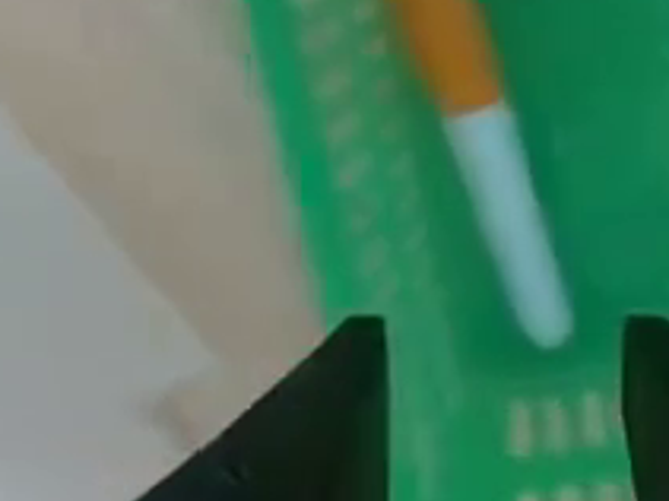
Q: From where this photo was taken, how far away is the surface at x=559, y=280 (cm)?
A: 20.0 cm
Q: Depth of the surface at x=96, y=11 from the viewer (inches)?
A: 7.8 in
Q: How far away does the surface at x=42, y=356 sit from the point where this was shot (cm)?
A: 22.9 cm
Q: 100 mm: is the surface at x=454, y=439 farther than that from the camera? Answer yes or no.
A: yes
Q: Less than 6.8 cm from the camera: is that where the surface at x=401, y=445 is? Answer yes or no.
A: no
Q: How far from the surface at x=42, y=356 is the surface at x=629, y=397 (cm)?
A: 15.8 cm
